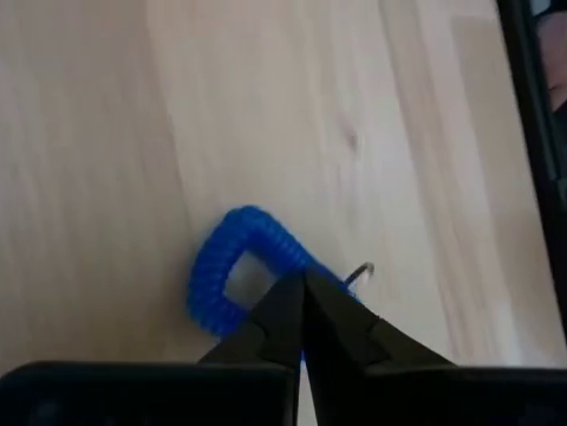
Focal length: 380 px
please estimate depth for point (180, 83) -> 10.4cm
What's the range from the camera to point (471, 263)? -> 16.6cm
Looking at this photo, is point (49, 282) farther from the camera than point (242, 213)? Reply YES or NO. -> NO
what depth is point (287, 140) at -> 12.1cm
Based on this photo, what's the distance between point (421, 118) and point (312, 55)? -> 5.6cm
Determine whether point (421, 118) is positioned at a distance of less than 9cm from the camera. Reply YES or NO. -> NO
